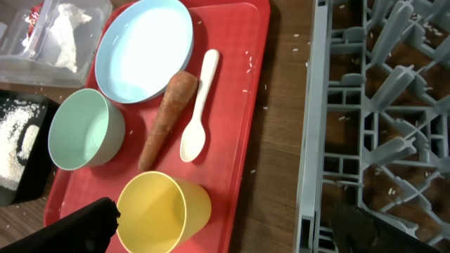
Operator: With respect to the gripper's fingertips, which is closer: the light blue plate near (145, 46) or the carrot stick near (181, 86)?
Robot: carrot stick
Operator: would moving the gripper left put more distance between it and the white spoon near (194, 135)? Answer yes or no.
Robot: no
Operator: Which direction in the image, down or up, should the white spoon near (194, 135) be moved toward the light blue plate near (145, 46)?
Robot: up
